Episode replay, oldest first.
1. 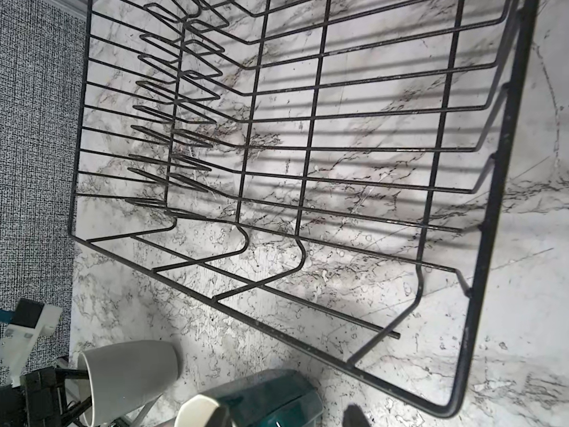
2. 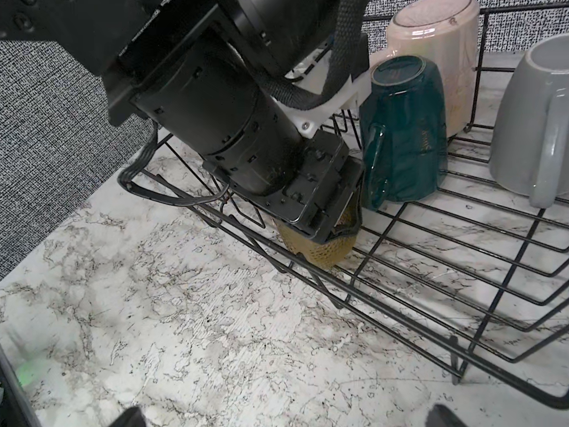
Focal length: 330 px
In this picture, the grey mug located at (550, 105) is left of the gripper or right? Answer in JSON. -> {"estimate": "right"}
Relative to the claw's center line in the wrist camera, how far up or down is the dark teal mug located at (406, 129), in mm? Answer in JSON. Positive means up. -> {"up_mm": 38}
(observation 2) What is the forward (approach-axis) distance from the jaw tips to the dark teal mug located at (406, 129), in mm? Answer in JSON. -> {"estimate_mm": 239}
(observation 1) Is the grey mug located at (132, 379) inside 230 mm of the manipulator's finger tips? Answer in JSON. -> {"estimate": false}
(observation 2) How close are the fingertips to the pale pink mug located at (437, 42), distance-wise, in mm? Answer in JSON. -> {"estimate_mm": 339}
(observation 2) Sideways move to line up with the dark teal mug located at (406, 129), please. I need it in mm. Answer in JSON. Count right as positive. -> {"right_mm": 112}
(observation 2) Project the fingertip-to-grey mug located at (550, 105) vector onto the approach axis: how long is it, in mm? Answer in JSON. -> {"estimate_mm": 195}
